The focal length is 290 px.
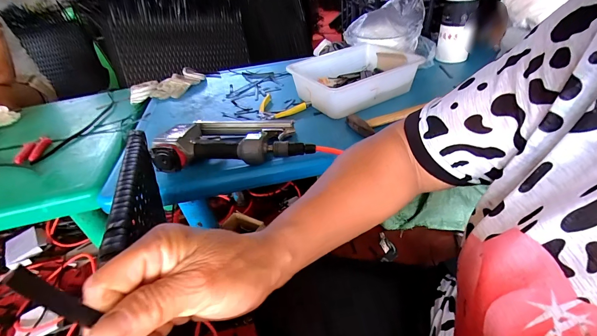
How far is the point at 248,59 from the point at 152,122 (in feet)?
3.853

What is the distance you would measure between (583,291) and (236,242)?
19.0 cm

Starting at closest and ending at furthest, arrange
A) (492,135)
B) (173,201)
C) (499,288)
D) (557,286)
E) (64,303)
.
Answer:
(64,303), (557,286), (499,288), (492,135), (173,201)

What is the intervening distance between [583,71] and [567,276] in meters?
0.115

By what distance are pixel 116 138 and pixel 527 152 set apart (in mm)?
769

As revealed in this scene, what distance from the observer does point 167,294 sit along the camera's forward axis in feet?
0.486

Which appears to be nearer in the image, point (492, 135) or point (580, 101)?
point (580, 101)

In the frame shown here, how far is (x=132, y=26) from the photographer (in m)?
1.369

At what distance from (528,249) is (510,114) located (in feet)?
0.299

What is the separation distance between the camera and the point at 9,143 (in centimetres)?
77.5

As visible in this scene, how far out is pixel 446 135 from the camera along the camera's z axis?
0.797 ft

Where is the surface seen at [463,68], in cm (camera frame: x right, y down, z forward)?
(48.5, -29.0, 85.5)

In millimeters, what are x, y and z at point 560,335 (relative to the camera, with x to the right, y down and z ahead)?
(139, 89, 155)

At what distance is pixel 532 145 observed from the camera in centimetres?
19.8

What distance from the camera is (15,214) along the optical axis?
521 mm

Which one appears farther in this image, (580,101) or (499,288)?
(499,288)

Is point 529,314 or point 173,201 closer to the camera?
point 529,314

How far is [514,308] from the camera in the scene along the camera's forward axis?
0.181m

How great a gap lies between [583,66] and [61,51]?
293.1 cm

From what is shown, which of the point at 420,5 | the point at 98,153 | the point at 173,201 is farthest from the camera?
the point at 420,5

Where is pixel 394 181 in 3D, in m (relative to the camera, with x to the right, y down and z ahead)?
(0.090, 0.012, 0.274)

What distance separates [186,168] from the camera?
0.525 m

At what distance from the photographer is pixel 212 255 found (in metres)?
0.161
